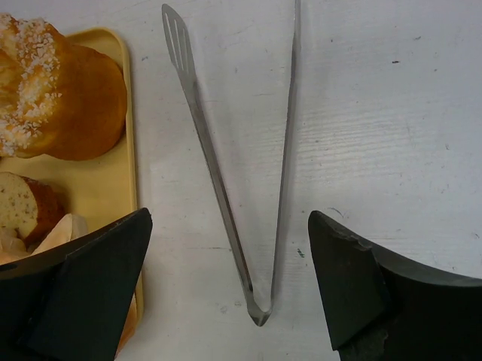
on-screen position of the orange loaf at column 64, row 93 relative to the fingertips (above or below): above
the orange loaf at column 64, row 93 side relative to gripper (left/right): left
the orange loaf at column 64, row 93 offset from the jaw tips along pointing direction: 10.6 cm
